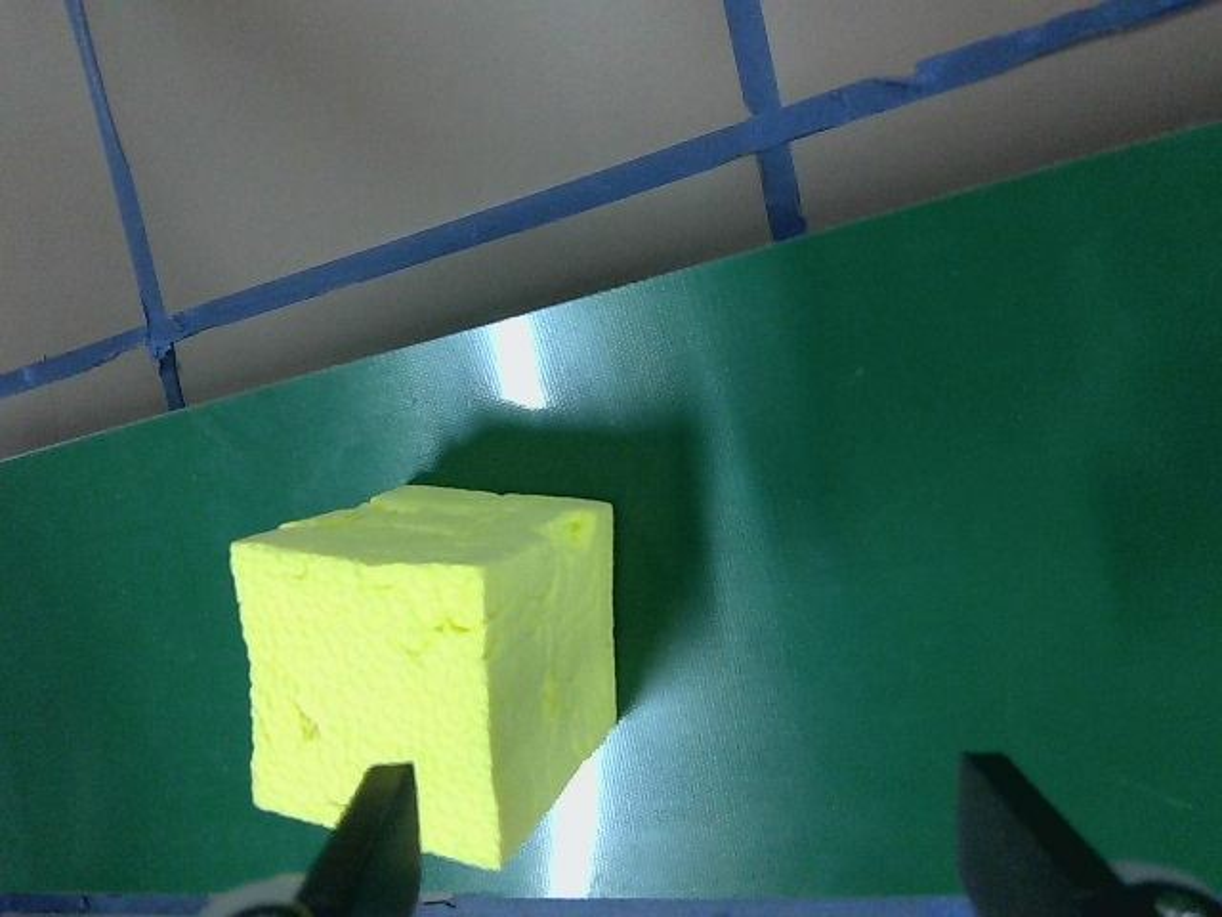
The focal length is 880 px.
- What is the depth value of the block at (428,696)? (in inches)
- 6.9 inches.
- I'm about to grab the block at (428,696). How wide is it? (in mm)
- 82 millimetres.
